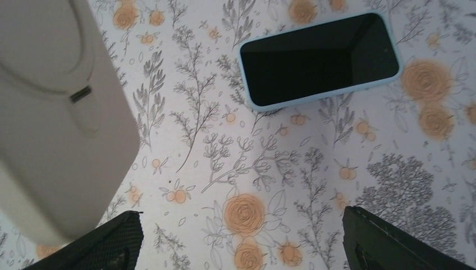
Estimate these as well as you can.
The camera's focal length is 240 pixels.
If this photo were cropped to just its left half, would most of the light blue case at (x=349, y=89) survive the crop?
no

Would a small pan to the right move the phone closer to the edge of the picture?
no

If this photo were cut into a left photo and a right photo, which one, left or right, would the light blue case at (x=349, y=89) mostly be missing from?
left

